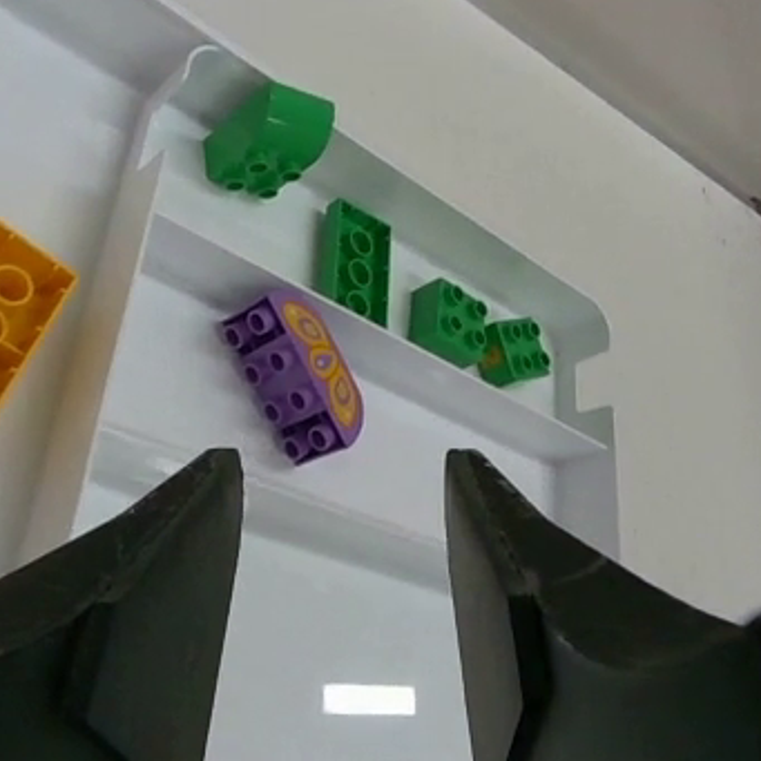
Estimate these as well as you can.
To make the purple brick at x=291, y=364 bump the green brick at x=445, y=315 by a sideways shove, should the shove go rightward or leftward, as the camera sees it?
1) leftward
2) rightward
2

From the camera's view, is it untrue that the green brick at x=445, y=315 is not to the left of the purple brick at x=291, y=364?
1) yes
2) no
2

